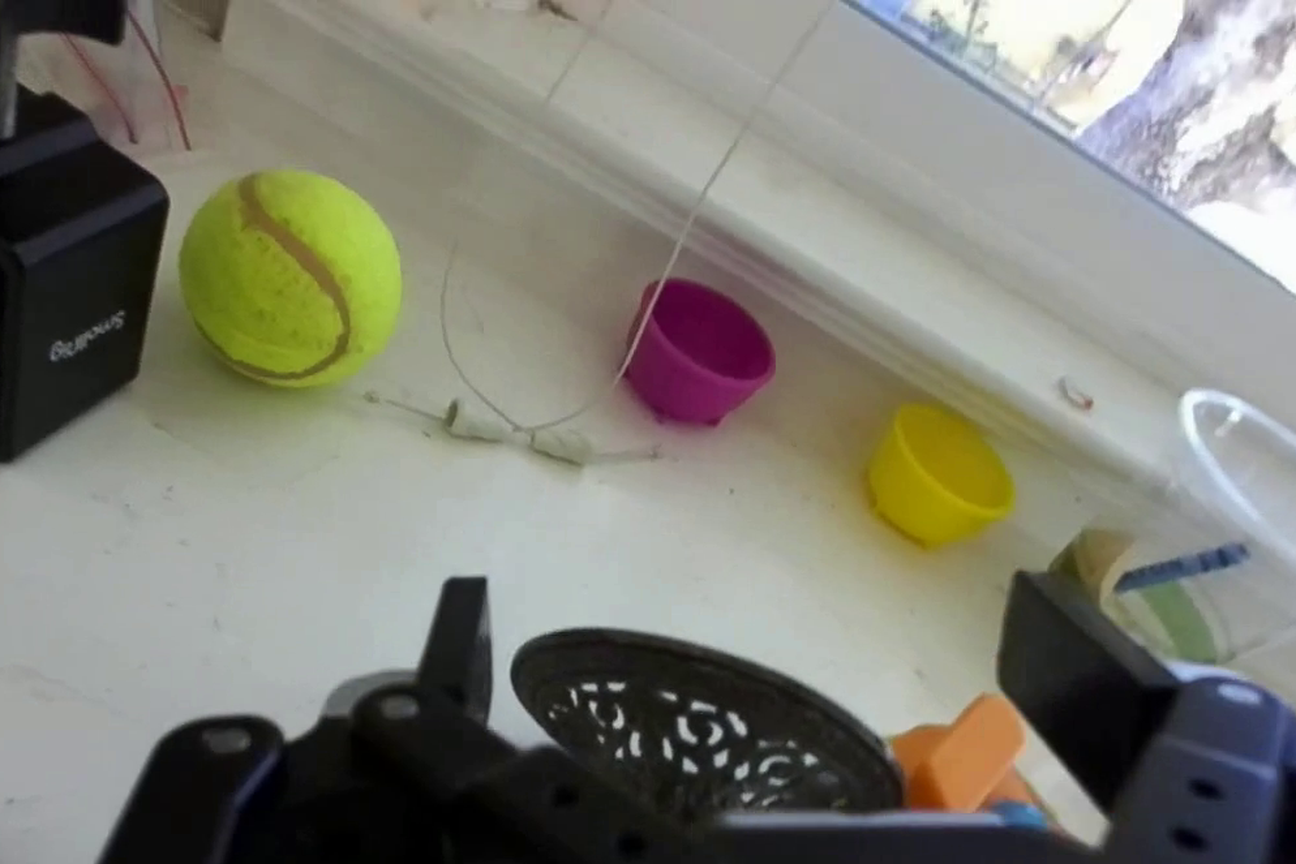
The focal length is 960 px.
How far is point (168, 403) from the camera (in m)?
0.281
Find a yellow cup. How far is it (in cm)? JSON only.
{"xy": [926, 482], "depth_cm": 38.4}
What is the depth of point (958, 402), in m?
0.417
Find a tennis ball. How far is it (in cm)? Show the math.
Location: (292, 276)
Endpoints: (180, 278), (402, 278)
Size in pixels = 402 - 180 = 222 px
Real size ~ 6.2 cm
Distance from the camera = focal length * real size / size in pixels = 960 * 6.2 / 222 = 26.8 cm
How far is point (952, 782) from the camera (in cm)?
23.9
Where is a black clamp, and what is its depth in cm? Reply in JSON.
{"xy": [80, 312], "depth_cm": 22.9}
